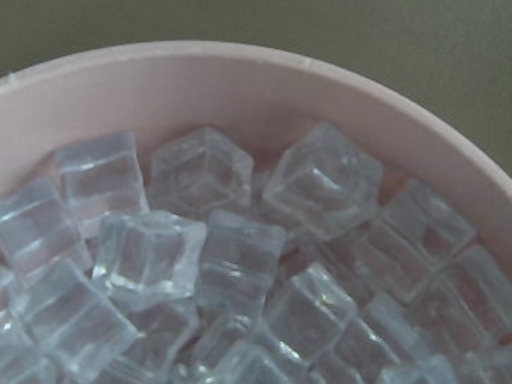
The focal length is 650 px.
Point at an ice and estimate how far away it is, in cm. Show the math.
Location: (30, 222)
Opposite edges: (2, 251), (72, 218)
Size in pixels = √((72 − 2)² + (251 − 218)²) = 77 px
Actual size ≈ 2.0 cm
Distance = focal length × actual size / size in pixels = 650 × 2.0 / 77 = 16.9 cm
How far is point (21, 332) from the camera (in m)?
0.17
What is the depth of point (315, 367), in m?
0.18
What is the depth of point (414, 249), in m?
0.18
